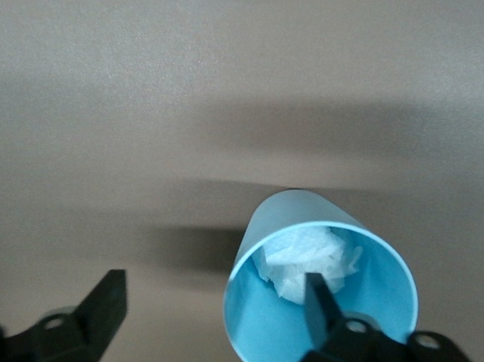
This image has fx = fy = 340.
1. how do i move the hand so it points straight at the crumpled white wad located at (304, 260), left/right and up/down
4.5 cm to the right, 1.3 cm up
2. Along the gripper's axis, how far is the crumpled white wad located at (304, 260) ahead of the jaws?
1.1 cm
